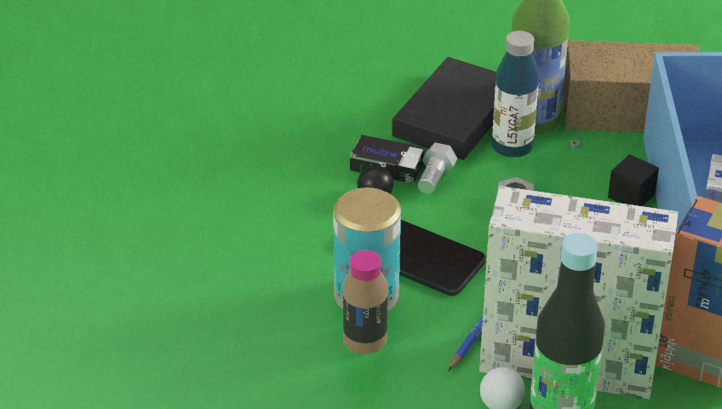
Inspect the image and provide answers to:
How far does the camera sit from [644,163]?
6.133 ft

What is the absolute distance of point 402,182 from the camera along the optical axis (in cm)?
190.2

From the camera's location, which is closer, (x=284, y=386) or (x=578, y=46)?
(x=284, y=386)

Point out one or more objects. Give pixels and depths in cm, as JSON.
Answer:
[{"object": "ball", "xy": [376, 179], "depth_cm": 184.9}, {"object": "bottle", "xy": [515, 97], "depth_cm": 188.4}]

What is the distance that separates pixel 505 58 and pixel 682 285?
383 millimetres

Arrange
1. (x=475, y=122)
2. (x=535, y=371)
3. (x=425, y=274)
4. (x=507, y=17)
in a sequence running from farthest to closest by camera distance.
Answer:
(x=507, y=17) → (x=475, y=122) → (x=425, y=274) → (x=535, y=371)

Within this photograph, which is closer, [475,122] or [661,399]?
[661,399]

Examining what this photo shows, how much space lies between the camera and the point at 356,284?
1647 mm

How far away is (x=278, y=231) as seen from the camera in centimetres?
183.8

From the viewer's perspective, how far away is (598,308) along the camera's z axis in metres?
1.513

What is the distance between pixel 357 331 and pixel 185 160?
1.191ft

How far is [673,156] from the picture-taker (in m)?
1.779

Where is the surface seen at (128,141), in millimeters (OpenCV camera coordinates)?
(-265, -72, 1959)

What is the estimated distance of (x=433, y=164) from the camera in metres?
1.886

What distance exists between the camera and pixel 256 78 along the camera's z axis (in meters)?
2.053

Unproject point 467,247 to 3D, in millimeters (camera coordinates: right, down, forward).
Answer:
(112, 45, 1806)

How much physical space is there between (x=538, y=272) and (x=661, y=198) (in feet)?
1.066

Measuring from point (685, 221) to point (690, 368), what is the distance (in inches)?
6.48
